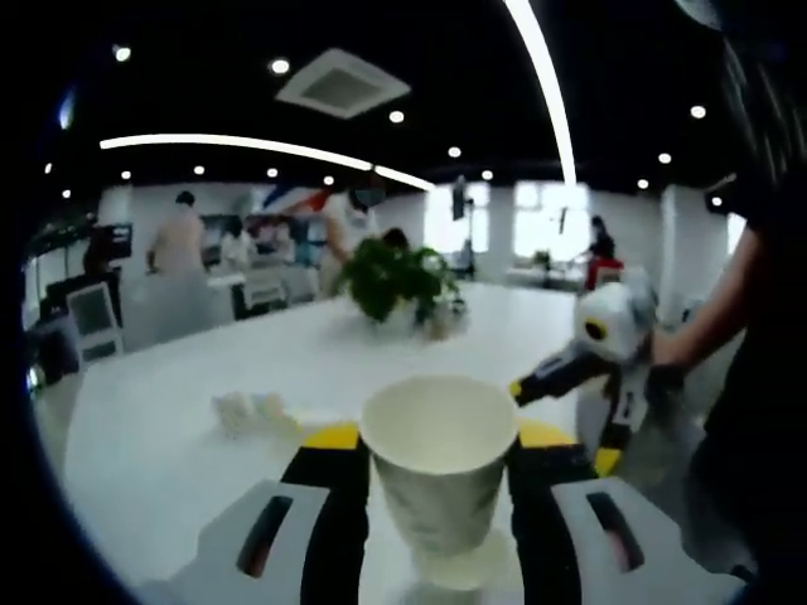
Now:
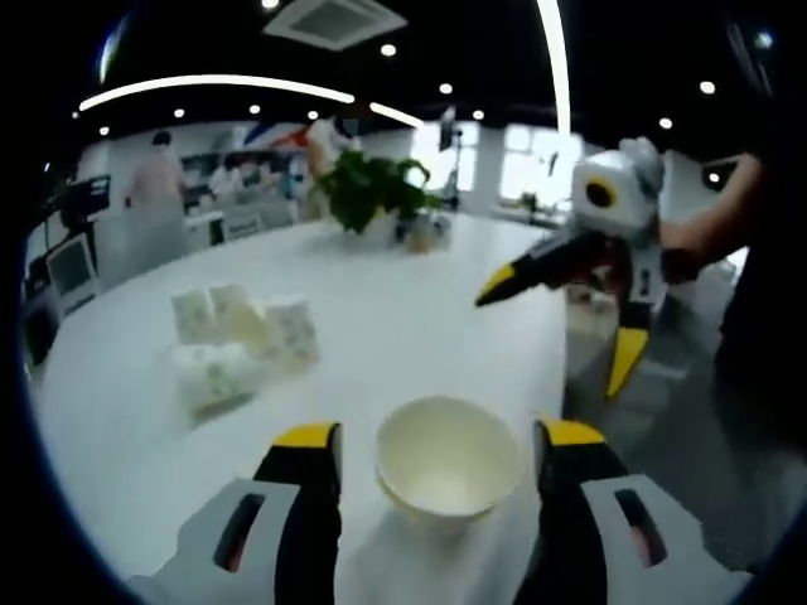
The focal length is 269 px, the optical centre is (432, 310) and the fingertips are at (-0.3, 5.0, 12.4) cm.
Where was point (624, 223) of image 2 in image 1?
[616, 353]
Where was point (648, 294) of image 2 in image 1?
[630, 415]
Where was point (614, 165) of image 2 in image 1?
[608, 307]
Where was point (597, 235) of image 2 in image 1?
[594, 358]
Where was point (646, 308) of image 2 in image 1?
[626, 429]
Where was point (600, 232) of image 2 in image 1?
[597, 356]
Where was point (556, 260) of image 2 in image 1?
[558, 378]
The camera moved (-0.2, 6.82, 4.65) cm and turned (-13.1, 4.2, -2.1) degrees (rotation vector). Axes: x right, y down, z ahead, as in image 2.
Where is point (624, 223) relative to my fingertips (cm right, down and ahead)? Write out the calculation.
Same point in image 1: (616, 353)
Lens distortion: too large to triangulate
Estimated depth ≈ 16.0 cm
Right of the camera ≈ 14.8 cm
Down from the camera ≈ -6.7 cm
Offset = (right, down, depth) - fingertips = (14.8, -6.7, 16.0) - (-0.3, 5.0, 12.4) = (15.1, -11.7, 3.6) cm
Between the fingers? no
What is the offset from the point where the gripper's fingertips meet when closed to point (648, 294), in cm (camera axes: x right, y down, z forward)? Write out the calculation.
Same point in image 1: (630, 415)
Lens distortion: too large to triangulate
Estimated depth ≈ 14.7 cm
Right of the camera ≈ 15.5 cm
Down from the camera ≈ -1.2 cm
Offset = (right, down, depth) - fingertips = (15.5, -1.2, 14.7) - (-0.3, 5.0, 12.4) = (15.8, -6.2, 2.3) cm
Between the fingers? no
